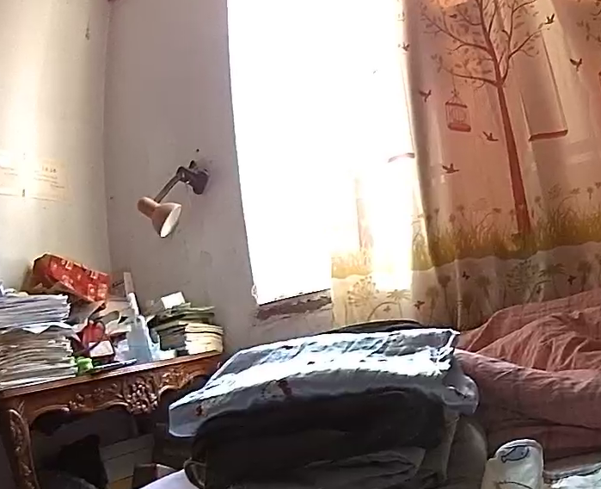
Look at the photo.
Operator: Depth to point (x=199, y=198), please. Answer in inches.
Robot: Roughly 77.3 in from the viewpoint.
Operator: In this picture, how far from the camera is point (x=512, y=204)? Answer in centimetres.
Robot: Point (x=512, y=204) sits about 150.1 cm away.
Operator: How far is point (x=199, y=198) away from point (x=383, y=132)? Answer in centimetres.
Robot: About 74.1 cm.
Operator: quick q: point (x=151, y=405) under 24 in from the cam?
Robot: Nope
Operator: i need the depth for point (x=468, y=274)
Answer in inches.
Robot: 57.6 in or so.
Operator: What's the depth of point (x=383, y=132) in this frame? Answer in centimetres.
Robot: I'd say 159.2 cm.
